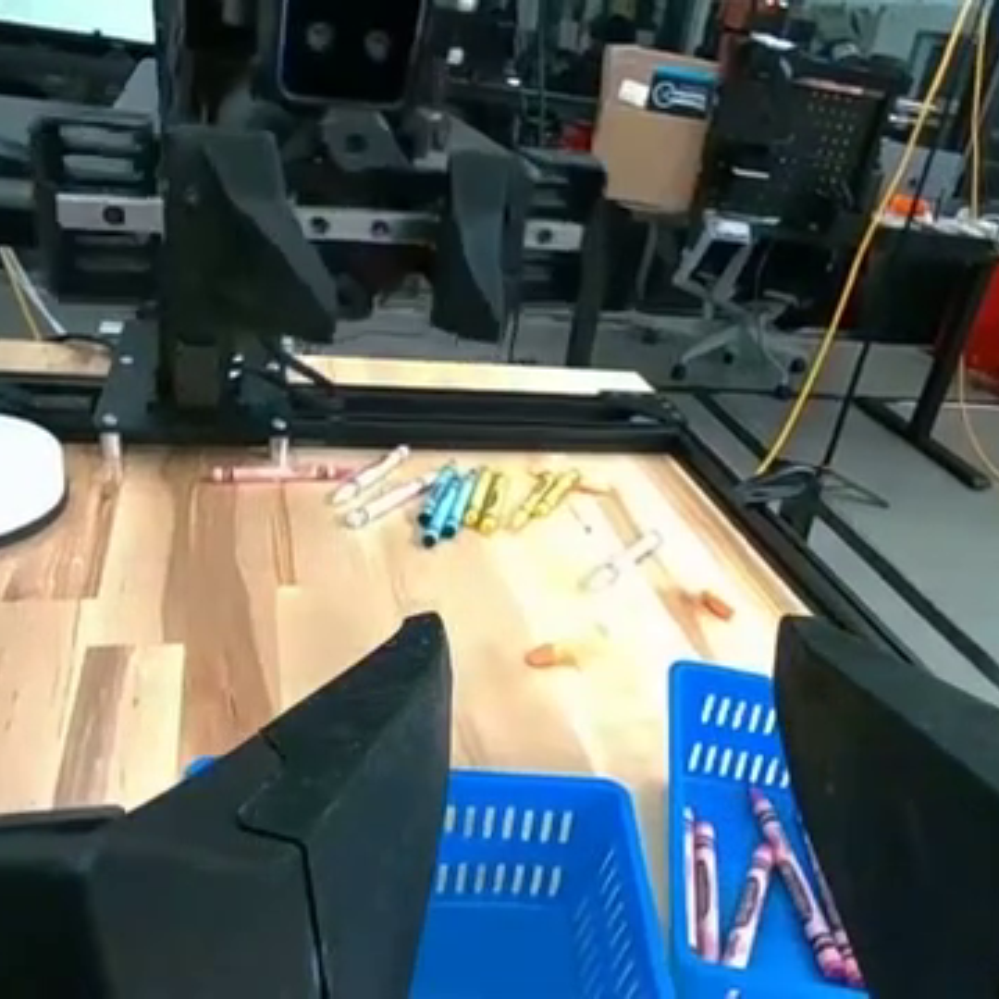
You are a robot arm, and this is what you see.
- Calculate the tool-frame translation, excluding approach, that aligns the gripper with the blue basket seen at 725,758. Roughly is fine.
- Move 7 cm to the right and 20 cm down.
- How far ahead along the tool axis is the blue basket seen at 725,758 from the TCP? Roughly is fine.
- Close to 24 cm.
